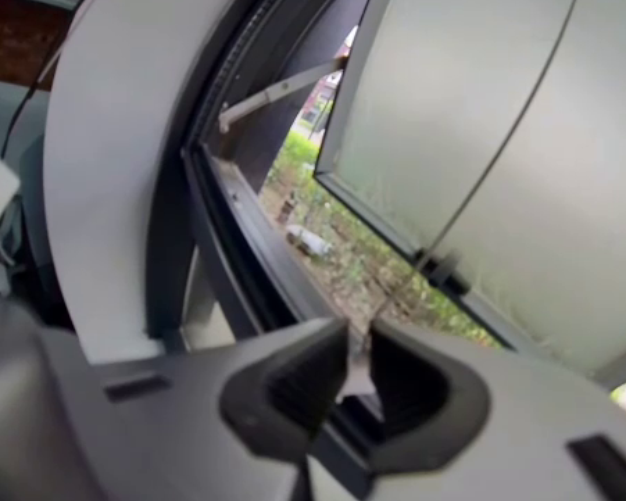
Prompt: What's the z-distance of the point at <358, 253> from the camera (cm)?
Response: About 186.3 centimetres from the camera.

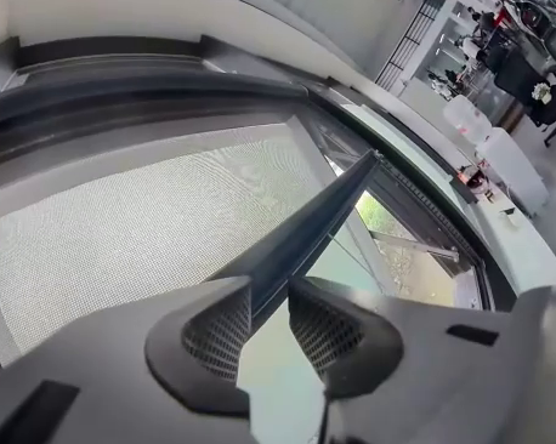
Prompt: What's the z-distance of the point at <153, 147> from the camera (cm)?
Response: About 27.5 centimetres from the camera.

